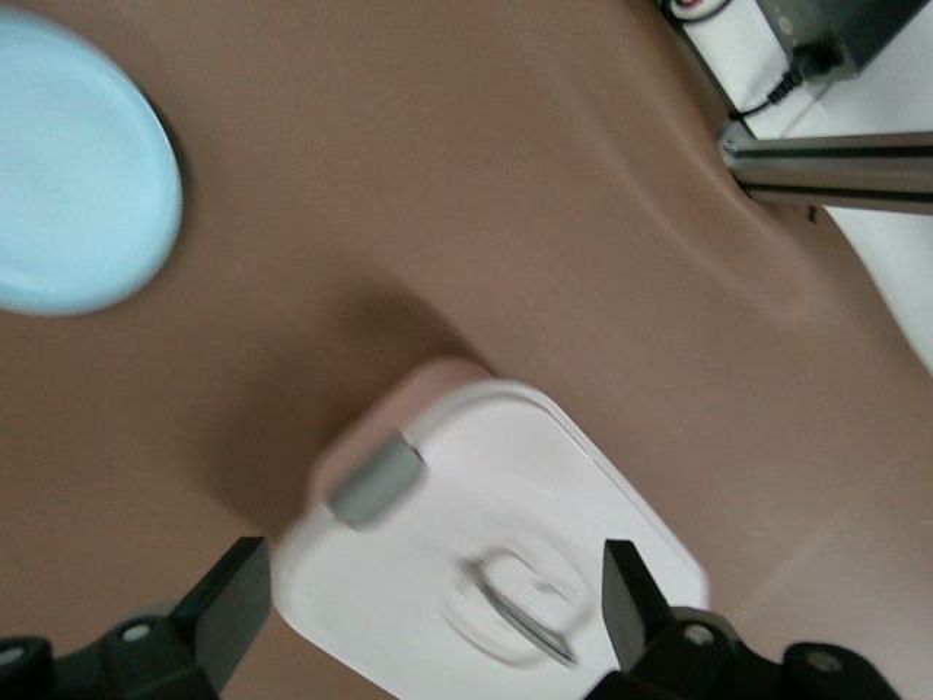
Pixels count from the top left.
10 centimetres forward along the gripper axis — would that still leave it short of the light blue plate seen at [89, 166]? yes
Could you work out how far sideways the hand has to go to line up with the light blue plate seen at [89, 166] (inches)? left by 10.1 inches
